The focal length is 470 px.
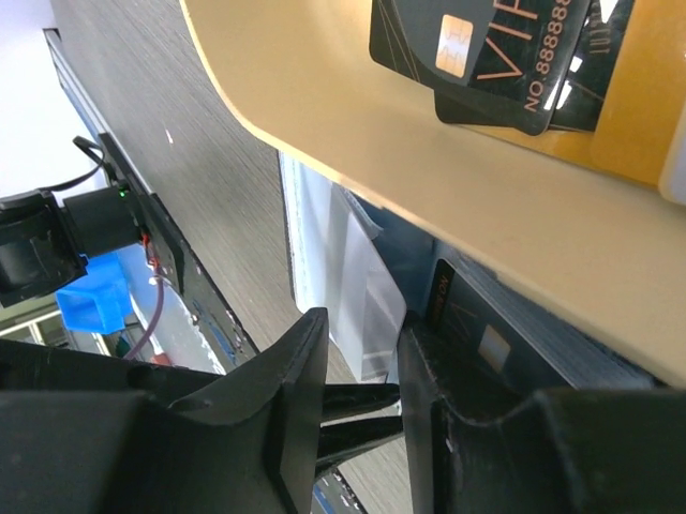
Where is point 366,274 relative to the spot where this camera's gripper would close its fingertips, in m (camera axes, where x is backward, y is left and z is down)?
(0.004, -0.002, -0.014)

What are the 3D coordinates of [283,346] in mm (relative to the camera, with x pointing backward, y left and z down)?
(-109, 14, 21)

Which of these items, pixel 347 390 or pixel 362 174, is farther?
pixel 347 390

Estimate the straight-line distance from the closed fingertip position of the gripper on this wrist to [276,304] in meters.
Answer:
0.138

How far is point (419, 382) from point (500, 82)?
0.200 ft

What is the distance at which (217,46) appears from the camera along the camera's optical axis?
0.120 metres

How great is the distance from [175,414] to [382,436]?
0.112 metres

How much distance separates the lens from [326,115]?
11.2 cm

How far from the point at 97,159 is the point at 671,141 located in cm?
55.6

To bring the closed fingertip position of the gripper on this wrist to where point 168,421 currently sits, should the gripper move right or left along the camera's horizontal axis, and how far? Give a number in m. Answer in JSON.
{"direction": "left", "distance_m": 0.021}

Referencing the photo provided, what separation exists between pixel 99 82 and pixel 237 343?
29.1cm

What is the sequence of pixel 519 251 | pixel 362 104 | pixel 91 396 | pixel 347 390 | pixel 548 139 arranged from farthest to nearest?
pixel 347 390 > pixel 362 104 > pixel 548 139 > pixel 519 251 > pixel 91 396

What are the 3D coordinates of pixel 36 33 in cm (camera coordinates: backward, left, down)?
(-59.3, 37.7, -27.6)

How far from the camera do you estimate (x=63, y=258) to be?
0.435 m

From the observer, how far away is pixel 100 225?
1.491 feet

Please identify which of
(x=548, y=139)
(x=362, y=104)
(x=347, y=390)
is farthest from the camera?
(x=347, y=390)

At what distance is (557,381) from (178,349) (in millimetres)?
651

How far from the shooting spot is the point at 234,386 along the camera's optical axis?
85 mm

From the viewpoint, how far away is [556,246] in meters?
0.066

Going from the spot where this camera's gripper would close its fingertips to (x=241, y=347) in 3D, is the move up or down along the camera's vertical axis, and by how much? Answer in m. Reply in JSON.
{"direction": "down", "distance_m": 0.055}

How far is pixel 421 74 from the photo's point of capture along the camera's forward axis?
0.346ft

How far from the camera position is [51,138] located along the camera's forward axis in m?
0.692

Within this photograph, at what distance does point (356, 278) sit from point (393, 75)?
6.4 cm

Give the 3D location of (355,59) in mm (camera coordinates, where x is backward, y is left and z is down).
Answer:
(-123, -3, -52)

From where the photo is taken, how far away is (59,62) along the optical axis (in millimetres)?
609

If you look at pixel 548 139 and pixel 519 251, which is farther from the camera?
pixel 548 139

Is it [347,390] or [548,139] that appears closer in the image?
[548,139]
